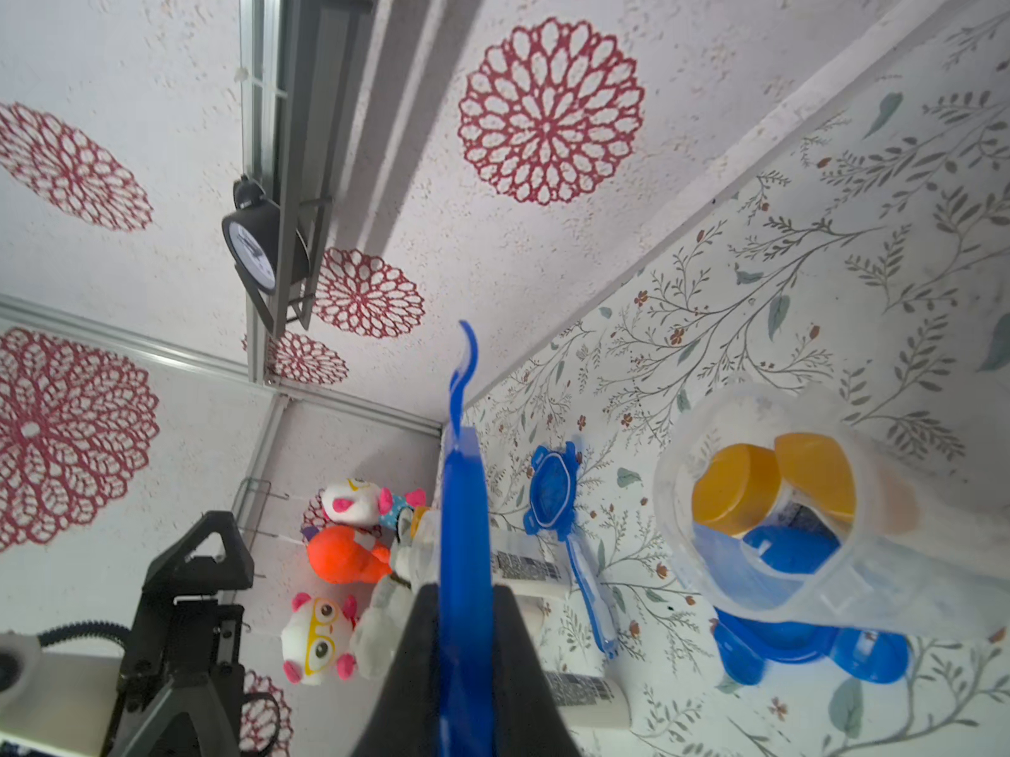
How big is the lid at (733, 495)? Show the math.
True size ≈ 3.8 cm
Edge pixels: (719, 531), (754, 445)
Apparent size = √((754 − 719)² + (531 − 445)²) = 93 px
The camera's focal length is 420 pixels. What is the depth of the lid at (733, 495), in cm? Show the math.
Depth = focal length × true size ÷ apparent size = 420 × 3.8 ÷ 93 = 17.2 cm
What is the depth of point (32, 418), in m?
0.760
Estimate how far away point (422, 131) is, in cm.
42.3
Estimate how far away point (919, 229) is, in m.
0.251
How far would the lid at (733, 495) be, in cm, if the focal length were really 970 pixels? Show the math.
Depth = focal length × true size ÷ apparent size = 970 × 3.8 ÷ 93 = 39.6 cm
